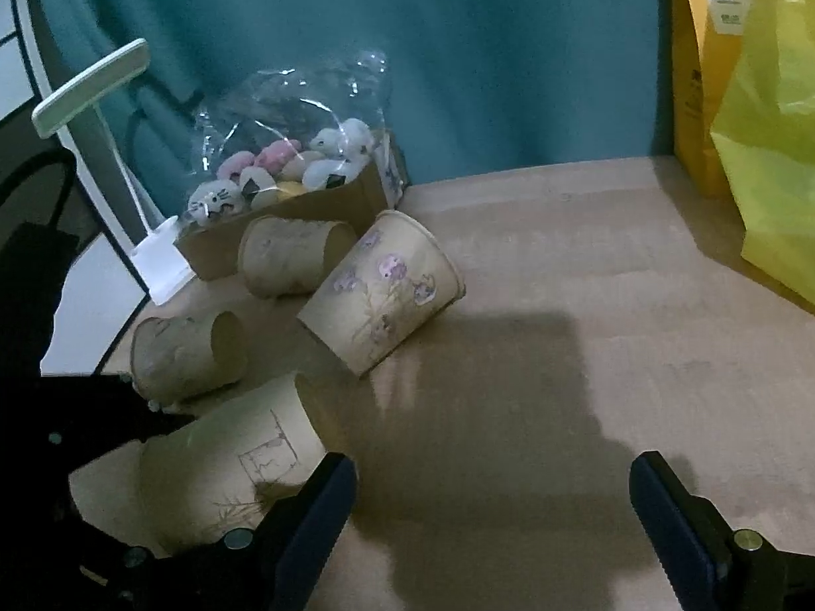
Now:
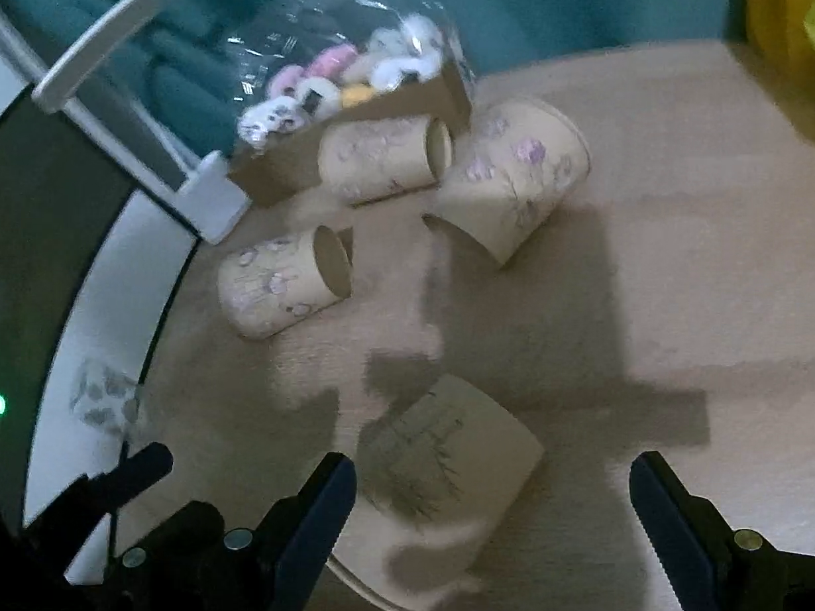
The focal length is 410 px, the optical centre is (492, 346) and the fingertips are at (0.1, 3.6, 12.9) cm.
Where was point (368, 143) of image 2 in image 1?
[280, 241]
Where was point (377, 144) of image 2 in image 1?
[286, 243]
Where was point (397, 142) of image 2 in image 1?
[303, 243]
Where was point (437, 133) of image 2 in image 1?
[339, 239]
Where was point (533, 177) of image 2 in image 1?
[392, 293]
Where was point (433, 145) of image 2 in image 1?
[331, 251]
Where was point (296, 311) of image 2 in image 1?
[190, 386]
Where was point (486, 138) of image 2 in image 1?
[358, 251]
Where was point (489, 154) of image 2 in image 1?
[356, 267]
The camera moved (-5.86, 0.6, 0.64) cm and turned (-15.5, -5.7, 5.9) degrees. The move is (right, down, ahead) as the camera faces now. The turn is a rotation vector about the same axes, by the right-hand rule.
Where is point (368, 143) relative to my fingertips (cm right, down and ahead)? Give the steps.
In image 1: (280, 241)
Lens distortion: too large to triangulate
Depth: about 25.3 cm
Right of the camera: about -8.7 cm
Down from the camera: about -14.2 cm
Offset = (right, down, depth) - fingertips = (-8.7, -14.2, 25.3) - (0.1, 3.6, 12.9) = (-8.8, -17.8, 12.4) cm
Between the fingers? no
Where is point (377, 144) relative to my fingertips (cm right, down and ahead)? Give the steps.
In image 1: (286, 243)
Lens distortion: too large to triangulate
Depth: about 25.2 cm
Right of the camera: about -8.0 cm
Down from the camera: about -14.0 cm
Offset = (right, down, depth) - fingertips = (-8.0, -14.0, 25.2) - (0.1, 3.6, 12.9) = (-8.1, -17.6, 12.3) cm
Between the fingers? no
